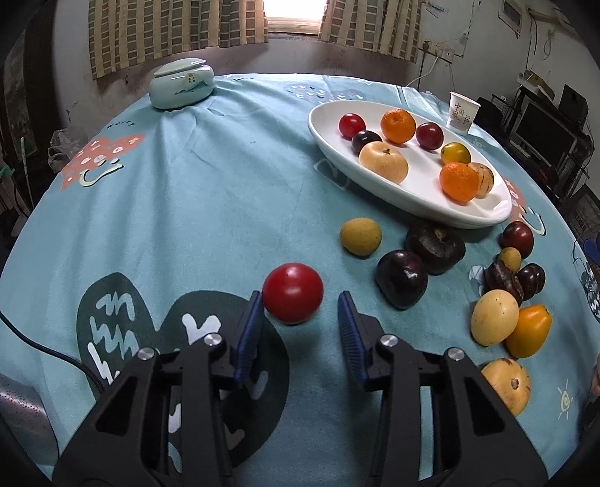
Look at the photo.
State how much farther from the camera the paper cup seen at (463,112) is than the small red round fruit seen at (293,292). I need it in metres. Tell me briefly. That's about 0.228 metres.
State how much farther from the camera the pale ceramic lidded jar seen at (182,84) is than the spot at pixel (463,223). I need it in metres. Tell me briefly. That's about 0.160 metres.
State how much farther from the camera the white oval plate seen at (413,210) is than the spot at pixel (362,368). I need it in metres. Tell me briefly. That's about 0.087 metres.
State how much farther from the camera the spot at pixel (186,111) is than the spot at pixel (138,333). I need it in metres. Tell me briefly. That's about 0.214 metres.
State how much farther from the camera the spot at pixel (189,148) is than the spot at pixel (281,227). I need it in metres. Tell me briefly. That's about 0.065 metres.
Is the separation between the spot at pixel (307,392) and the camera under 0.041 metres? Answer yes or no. No
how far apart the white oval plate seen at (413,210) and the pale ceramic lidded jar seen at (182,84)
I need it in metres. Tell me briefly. Roughly 0.414 metres in a straight line.
